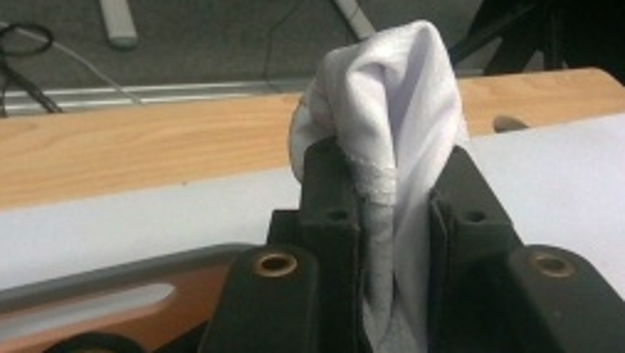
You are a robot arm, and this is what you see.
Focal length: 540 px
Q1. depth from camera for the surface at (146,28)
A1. From the lens, the surface at (146,28) is about 144.5 cm away.

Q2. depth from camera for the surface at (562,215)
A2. From the lens, the surface at (562,215) is about 45.0 cm away.

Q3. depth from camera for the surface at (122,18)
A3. From the lens, the surface at (122,18) is about 139.5 cm away.

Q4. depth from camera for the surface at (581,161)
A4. From the lens, the surface at (581,161) is about 51.0 cm away.

